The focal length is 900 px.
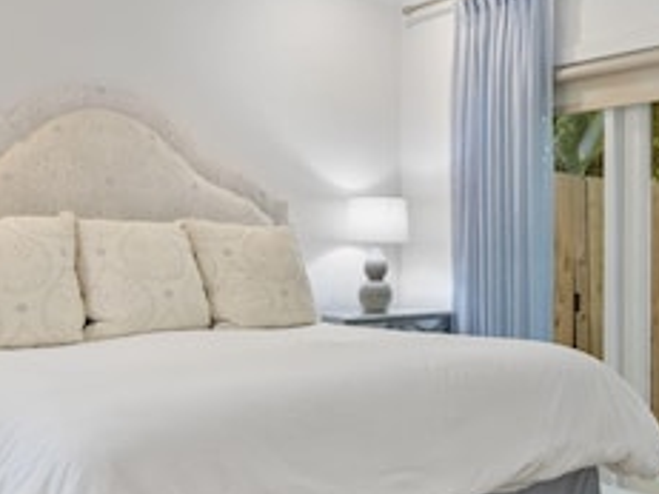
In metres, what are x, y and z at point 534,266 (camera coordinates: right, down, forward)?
(0.97, 0.09, 4.15)

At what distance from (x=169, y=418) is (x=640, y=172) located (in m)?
2.68

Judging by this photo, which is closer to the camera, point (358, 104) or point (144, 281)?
point (144, 281)

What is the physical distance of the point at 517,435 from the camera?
2582 mm

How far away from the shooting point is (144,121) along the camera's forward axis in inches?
163

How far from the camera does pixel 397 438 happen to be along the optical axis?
2.33m

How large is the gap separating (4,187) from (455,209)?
216 centimetres

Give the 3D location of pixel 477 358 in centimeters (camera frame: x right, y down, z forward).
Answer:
(44, 33, 263)

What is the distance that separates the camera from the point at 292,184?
4.70 meters

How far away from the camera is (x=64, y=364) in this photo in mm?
2657

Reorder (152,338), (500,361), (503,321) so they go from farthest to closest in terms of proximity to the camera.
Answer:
1. (503,321)
2. (152,338)
3. (500,361)

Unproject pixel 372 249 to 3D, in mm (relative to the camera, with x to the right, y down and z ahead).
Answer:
(246, 16, 4955)

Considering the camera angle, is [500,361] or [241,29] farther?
[241,29]

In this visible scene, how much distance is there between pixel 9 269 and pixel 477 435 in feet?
5.71

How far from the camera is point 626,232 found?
3968 millimetres

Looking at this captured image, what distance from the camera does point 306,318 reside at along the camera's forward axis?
3794mm

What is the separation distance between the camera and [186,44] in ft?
14.3

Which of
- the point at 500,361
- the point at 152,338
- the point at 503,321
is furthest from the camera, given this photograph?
the point at 503,321

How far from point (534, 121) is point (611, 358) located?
3.74ft

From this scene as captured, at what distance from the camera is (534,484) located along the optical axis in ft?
8.78

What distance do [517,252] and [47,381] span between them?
2.47 meters

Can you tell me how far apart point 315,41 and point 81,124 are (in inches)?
57.0
